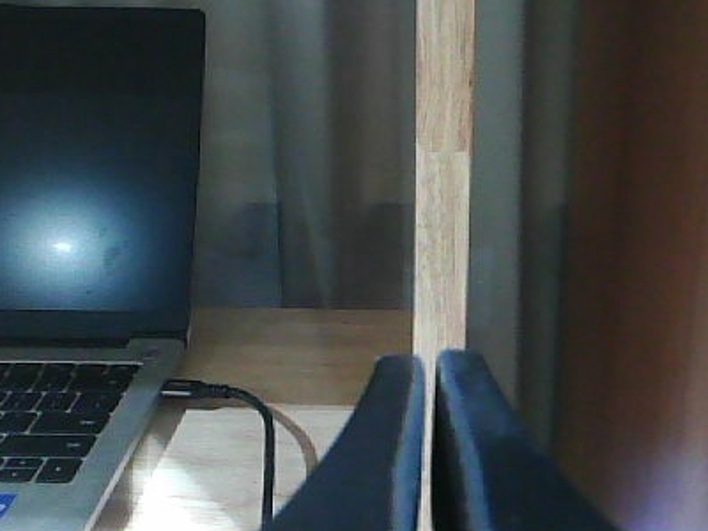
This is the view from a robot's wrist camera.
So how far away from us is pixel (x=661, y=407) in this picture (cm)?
approx. 54.9 centimeters
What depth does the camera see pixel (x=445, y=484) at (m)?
approx. 0.105 meters
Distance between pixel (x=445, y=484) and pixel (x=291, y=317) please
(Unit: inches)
approx. 20.8 inches
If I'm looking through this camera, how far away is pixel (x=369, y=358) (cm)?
approx. 56.8 centimeters
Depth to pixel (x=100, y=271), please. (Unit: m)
approx. 0.565 meters
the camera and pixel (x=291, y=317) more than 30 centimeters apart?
yes
